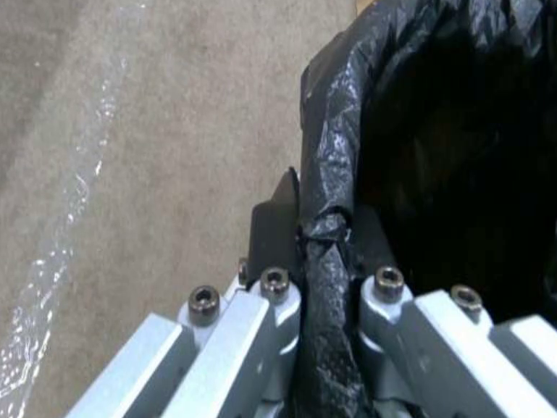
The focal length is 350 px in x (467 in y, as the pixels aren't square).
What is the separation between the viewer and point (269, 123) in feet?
1.998

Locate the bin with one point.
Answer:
[480, 140]

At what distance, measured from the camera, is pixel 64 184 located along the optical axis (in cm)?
50.4

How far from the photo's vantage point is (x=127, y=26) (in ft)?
2.034

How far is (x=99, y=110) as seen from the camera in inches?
21.79

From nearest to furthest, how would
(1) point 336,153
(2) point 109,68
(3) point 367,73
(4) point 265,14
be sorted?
(1) point 336,153, (3) point 367,73, (2) point 109,68, (4) point 265,14

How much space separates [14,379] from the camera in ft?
1.361

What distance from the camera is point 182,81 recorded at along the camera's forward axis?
60.3 centimetres

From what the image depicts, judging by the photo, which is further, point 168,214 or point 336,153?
point 168,214

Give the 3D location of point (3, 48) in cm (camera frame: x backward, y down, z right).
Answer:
(-55.6, -19.3, -44.2)

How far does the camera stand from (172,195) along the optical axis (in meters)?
0.531

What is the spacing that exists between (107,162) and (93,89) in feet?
0.354

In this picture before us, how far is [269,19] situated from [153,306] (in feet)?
1.517

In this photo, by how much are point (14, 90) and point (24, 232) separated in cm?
18.5

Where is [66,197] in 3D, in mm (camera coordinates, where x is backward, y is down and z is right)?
(-498, -13, -301)

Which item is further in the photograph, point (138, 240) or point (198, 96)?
point (198, 96)

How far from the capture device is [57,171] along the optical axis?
50.8 cm

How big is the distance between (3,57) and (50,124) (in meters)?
0.126
